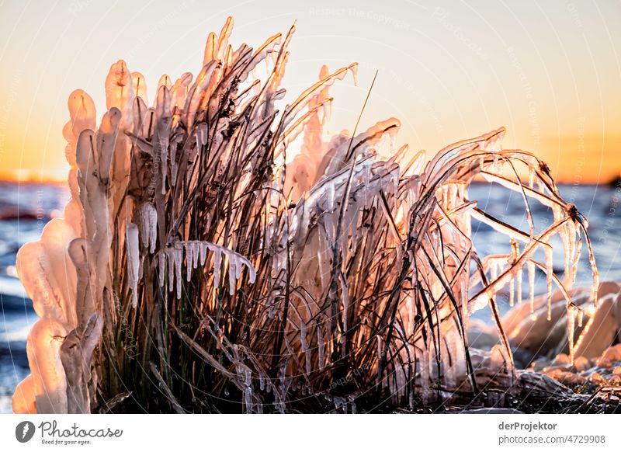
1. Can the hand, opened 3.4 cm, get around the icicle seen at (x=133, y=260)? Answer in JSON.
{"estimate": true}
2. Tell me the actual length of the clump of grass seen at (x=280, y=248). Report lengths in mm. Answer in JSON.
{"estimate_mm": 779}
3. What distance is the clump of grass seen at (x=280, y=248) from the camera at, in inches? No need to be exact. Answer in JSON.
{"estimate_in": 60}
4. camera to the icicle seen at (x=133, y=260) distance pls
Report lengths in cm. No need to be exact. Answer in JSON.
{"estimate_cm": 145}
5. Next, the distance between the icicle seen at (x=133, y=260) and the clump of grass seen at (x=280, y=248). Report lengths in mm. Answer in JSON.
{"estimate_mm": 203}
